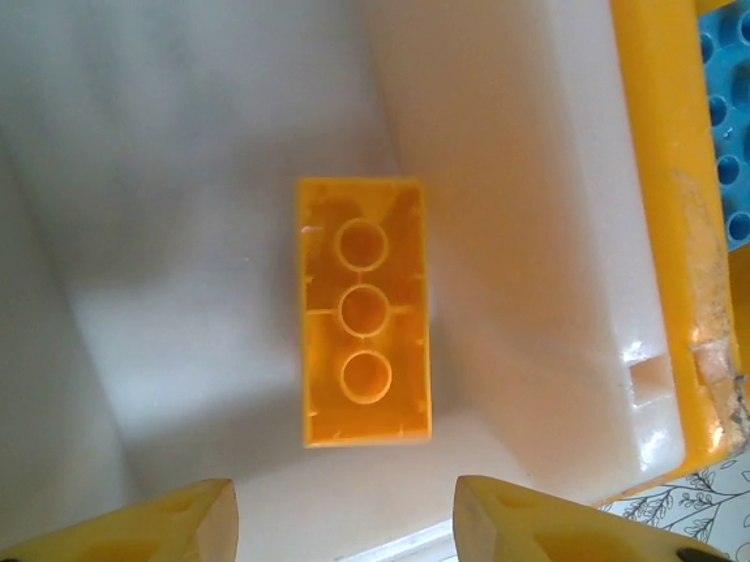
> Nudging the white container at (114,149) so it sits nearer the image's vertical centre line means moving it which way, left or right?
right
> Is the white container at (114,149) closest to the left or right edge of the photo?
left
